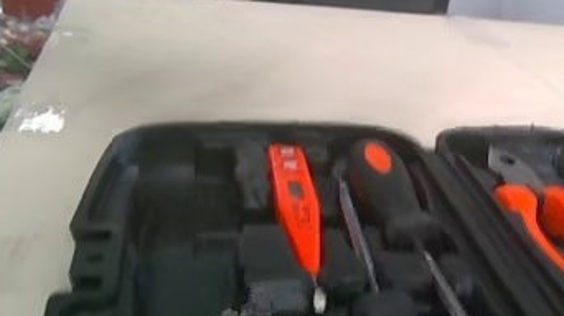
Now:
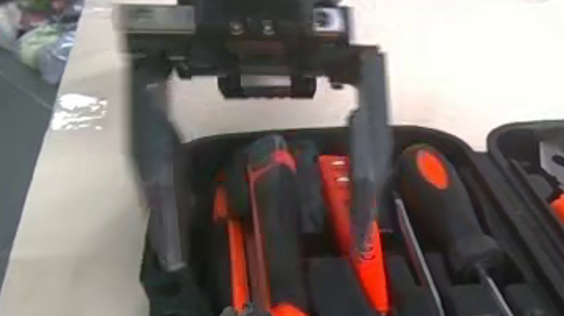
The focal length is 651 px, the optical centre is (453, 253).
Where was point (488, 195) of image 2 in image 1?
[429, 182]
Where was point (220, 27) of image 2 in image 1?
moved
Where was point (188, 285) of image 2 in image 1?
[116, 238]
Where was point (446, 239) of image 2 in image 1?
[384, 215]
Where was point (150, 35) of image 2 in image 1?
moved
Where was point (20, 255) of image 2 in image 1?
out of view
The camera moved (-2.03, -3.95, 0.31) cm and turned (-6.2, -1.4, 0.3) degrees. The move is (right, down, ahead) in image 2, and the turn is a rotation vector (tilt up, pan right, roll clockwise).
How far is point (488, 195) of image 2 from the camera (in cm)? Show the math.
In image 1: (429, 182)
Lens distortion: small
Without the rotation = (429, 182) rotated by (6.2, 1.4, -0.3) degrees = (444, 110)
Parallax in y = 110 - 195 = -85 px
Pixels from centre = 110 - 253 = -143 px
Depth = (focal length · move down - pixels from centre · move ahead) / parallax = (651 · (-3.95) - (-143) · 0.31) / (-85) = (-2571.45 - (-44.33)) / (-85) = -2527.12 / (-85) = 29.7 cm
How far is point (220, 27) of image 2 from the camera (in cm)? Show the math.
In image 1: it moved, so can't triangulate
Depth by eye ≈ 21.3 cm
